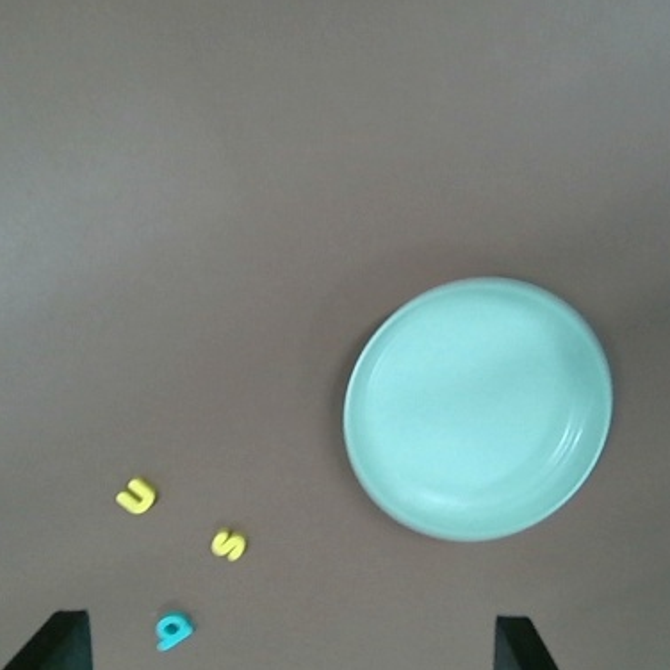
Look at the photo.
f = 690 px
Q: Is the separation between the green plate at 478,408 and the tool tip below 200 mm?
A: no
